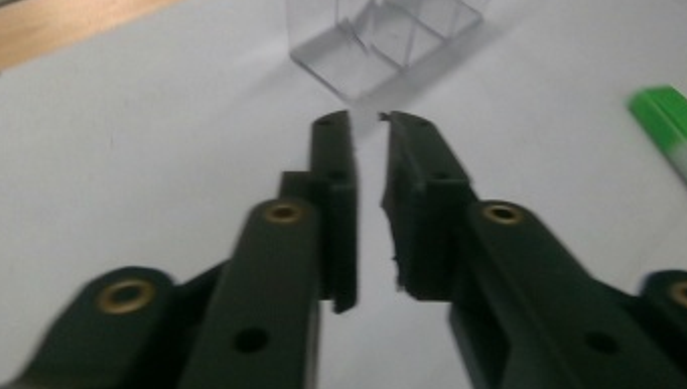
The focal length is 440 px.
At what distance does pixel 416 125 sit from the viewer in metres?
0.105

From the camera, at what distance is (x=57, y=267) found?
18.5 cm

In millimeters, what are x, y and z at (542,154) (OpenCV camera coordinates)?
(105, -21, 231)

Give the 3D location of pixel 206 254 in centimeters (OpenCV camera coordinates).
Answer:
(-6.0, 2.7, 19.1)

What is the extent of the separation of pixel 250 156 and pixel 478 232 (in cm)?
16.6

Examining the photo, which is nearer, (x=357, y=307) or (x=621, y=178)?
(x=357, y=307)

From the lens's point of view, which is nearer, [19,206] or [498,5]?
[19,206]

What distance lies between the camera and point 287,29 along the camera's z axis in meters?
0.256

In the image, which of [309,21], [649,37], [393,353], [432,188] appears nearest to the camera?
[432,188]

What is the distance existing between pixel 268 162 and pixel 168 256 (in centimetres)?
6.6

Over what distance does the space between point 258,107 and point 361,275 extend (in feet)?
0.365

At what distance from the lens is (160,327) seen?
60 mm

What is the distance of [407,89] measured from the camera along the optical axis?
0.255 metres

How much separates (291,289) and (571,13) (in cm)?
32.4

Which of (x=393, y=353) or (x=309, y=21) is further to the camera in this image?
(x=309, y=21)

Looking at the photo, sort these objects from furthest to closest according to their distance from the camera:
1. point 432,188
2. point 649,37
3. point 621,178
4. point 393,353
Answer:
point 649,37, point 621,178, point 393,353, point 432,188

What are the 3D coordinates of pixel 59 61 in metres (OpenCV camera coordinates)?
(-0.168, -0.079, 0.255)

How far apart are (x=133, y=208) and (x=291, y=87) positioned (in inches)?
4.23

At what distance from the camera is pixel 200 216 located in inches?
7.95

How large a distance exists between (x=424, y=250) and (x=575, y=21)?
0.286 meters

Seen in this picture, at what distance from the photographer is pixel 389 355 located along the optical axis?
17.2 centimetres

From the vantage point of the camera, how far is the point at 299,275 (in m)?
0.066

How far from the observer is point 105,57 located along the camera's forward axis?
10.19 inches
